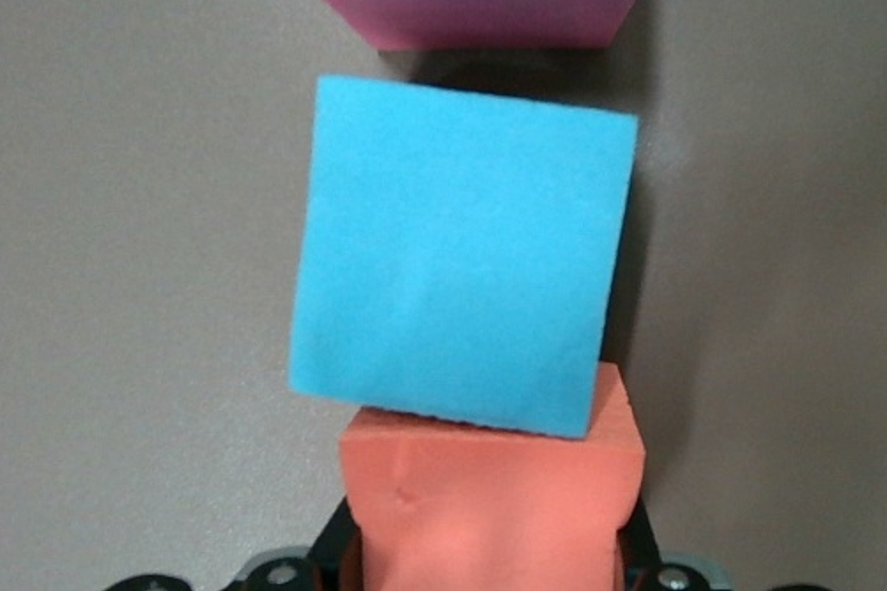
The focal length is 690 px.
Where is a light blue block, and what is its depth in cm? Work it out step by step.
Location: (464, 222)
Edge pixels: (435, 417), (479, 94)
Apparent size = √((479 - 435)² + (417 - 94)²) = 326 px
Real size ≈ 6.0 cm
Distance from the camera = focal length × real size / apparent size = 690 × 6.0 / 326 = 12.7 cm
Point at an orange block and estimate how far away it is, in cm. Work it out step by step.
Location: (487, 526)
Edge pixels: (364, 536), (617, 528)
Apparent size = √((617 - 364)² + (536 - 528)²) = 253 px
Real size ≈ 4.8 cm
Distance from the camera = focal length × real size / apparent size = 690 × 4.8 / 253 = 13.1 cm
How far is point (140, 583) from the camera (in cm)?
10.7
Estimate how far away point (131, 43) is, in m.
0.172
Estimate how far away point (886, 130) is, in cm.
18.3
